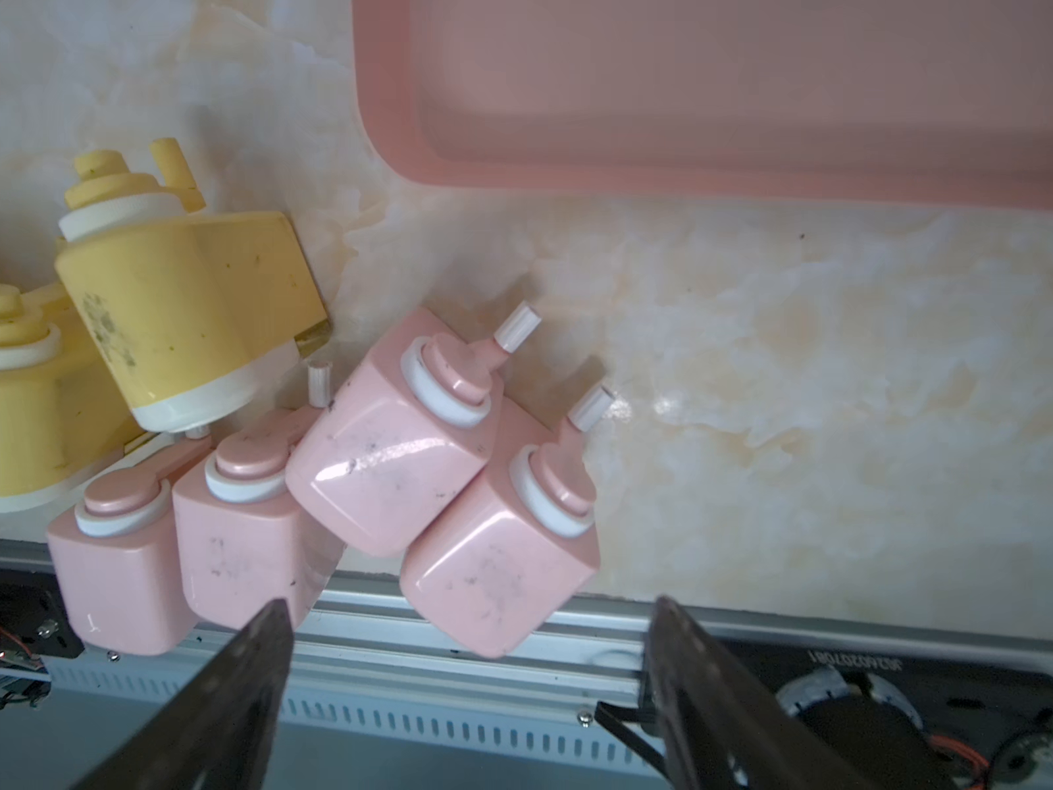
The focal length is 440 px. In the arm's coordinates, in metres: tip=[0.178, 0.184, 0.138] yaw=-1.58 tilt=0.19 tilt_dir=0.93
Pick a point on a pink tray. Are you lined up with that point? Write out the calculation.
Pink tray: pixel (842, 100)
Spot straight below the gripper: (502, 471)
Gap right in the image ≈ 0.114 m
Gap up in the image ≈ 0.114 m
Image right, in the arm's axes = (cos(yaw), sin(yaw)) = (cos(-1.58), sin(-1.58)) = (-0.009, -1.000)
Image up, in the arm's axes = (-sin(yaw), cos(yaw)) = (1.000, -0.009)
Move = gap right × image right + gap up × image up = 0.114 × (-0.009, -1.000) + 0.114 × (1.000, -0.009) = (0.113, -0.115) m
Target = tip + move = (0.178, 0.184) + (0.113, -0.115) = (0.291, 0.069) m
Length of the move = √(0.113² + (-0.115)²) = 0.161 m
Lined up (within 0.02 m)? 0.161 ≥ 0.02, so no
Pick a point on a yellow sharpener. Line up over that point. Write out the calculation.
Yellow sharpener: pixel (193, 291)
Spot straight below the gripper: (502, 471)
Gap right in the image ≈ -0.104 m
Gap up in the image ≈ 0.055 m
Image right, in the arm's axes = (cos(yaw), sin(yaw)) = (cos(-1.58), sin(-1.58)) = (-0.009, -1.000)
Image up, in the arm's axes = (-sin(yaw), cos(yaw)) = (1.000, -0.009)
Move = gap right × image right + gap up × image up = -0.104 × (-0.009, -1.000) + 0.055 × (1.000, -0.009) = (0.056, 0.104) m
Target = tip + move = (0.178, 0.184) + (0.056, 0.104) = (0.234, 0.288) m
Length of the move = √(0.056² + 0.104²) = 0.118 m
Lined up before the move (within 0.02 m)? 0.118 ≥ 0.02, so no
